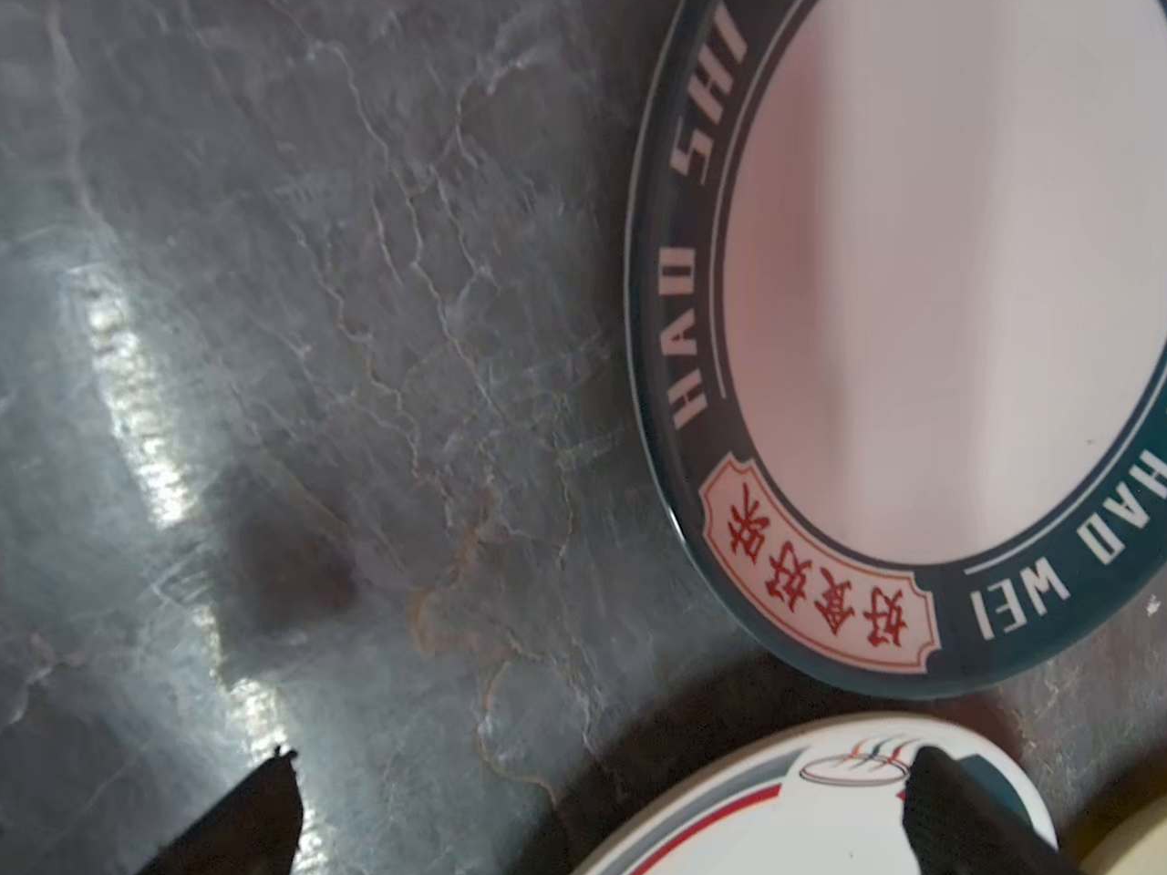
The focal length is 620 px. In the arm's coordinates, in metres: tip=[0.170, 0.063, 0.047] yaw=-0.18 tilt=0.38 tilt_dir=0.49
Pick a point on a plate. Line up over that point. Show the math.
Plate: pixel (977, 198)
Where the gripper would land: (539, 644)
Error right in the picture ≈ 0.098 m
Error up in the picture ≈ 0.088 m
Picture right, in the arm's axes = (cos(yaw), sin(yaw)) = (cos(-0.18), sin(-0.18)) = (0.984, -0.179)
Picture up, in the arm's axes = (-sin(yaw), cos(yaw)) = (0.179, 0.984)
Move = error right · picture right + error up · picture up = 0.098 · (0.984, -0.179) + 0.088 · (0.179, 0.984) = (0.112, 0.069) m
New position = tip + move = (0.170, 0.063) + (0.112, 0.069) = (0.282, 0.132) m
Length of the move = √(0.112² + 0.069²) = 0.132 m
Lined up to begin with (within 0.02 m)? 0.132 ≥ 0.02, so no
